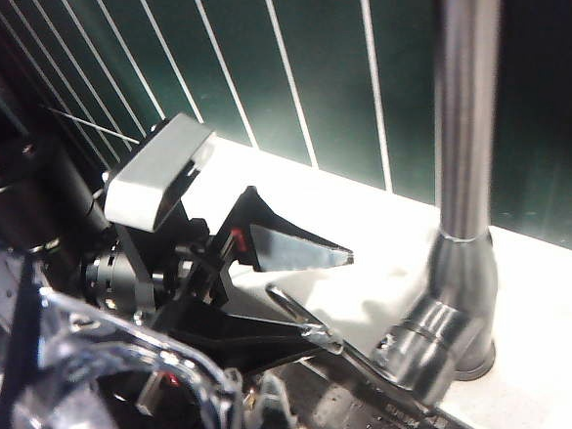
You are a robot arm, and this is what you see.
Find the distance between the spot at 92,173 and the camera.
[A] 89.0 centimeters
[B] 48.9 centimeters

[A] 89.0 centimeters

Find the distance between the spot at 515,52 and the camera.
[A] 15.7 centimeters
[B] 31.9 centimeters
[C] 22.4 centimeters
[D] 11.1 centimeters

[C] 22.4 centimeters

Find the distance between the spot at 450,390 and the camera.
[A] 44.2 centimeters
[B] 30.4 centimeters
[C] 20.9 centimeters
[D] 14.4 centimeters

[B] 30.4 centimeters

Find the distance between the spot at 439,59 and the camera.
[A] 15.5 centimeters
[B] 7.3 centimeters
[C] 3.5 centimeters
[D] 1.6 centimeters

[A] 15.5 centimeters

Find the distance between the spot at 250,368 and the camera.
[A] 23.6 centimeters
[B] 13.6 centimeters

[A] 23.6 centimeters

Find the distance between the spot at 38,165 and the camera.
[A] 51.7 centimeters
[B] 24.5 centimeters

[B] 24.5 centimeters

